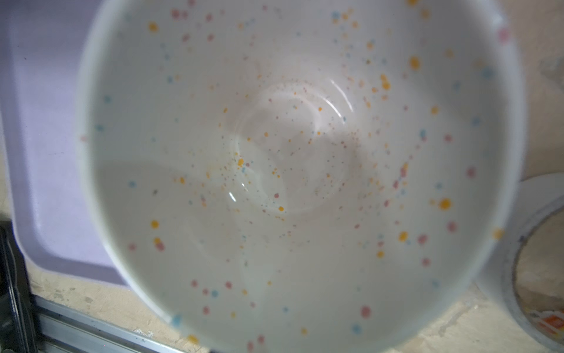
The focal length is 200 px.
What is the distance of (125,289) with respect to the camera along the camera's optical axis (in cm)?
18.1

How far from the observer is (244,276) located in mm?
67

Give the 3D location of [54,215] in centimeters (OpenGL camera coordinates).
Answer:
(-20.3, -3.5, -18.0)

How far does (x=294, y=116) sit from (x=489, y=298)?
157mm

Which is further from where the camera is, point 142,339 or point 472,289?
point 142,339

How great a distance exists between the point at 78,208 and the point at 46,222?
0.04 meters

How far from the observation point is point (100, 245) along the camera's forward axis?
0.17 m

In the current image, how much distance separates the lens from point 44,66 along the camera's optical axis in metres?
0.16

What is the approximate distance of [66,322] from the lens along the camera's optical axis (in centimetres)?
20.3

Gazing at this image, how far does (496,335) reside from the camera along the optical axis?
0.431 feet

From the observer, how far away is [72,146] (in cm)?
16.6

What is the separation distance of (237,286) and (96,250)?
0.625 feet

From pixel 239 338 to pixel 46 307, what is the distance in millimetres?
288

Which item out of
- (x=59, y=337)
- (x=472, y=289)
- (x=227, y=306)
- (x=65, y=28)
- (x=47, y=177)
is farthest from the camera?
(x=59, y=337)

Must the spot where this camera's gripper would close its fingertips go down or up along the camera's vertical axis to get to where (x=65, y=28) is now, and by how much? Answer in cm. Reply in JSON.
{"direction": "up", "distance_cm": 15.4}

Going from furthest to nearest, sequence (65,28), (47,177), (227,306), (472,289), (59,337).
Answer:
(59,337)
(47,177)
(65,28)
(472,289)
(227,306)

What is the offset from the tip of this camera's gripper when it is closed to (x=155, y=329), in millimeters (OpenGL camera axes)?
(-112, -83, -87)

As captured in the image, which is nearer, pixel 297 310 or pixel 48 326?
pixel 297 310

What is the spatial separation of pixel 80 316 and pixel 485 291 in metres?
0.34

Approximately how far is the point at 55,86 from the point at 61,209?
0.10 metres

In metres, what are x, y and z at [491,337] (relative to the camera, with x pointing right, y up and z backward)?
(0.142, -0.102, -0.132)

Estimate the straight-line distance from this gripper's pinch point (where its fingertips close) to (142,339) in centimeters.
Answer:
18.4

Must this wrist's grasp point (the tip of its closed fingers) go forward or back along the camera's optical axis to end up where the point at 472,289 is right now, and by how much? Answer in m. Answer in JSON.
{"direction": "forward", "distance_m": 0.036}

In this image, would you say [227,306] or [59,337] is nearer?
[227,306]

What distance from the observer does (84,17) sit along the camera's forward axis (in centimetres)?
14.8

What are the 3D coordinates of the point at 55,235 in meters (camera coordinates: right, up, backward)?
(-0.205, -0.053, -0.183)

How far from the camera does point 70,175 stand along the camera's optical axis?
17.0cm
